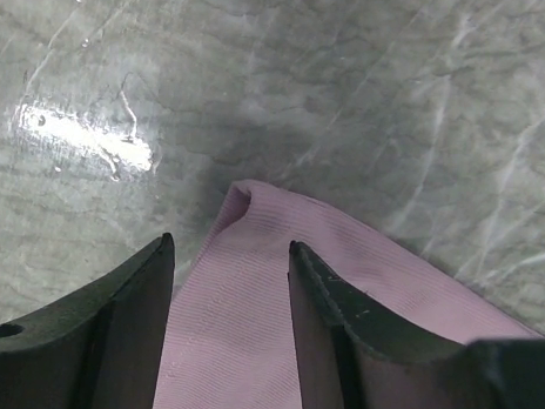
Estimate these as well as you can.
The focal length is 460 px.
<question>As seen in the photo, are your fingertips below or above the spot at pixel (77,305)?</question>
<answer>above</answer>
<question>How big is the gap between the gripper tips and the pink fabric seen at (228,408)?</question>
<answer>4.3 inches</answer>
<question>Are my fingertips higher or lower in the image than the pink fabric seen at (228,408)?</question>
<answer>higher</answer>
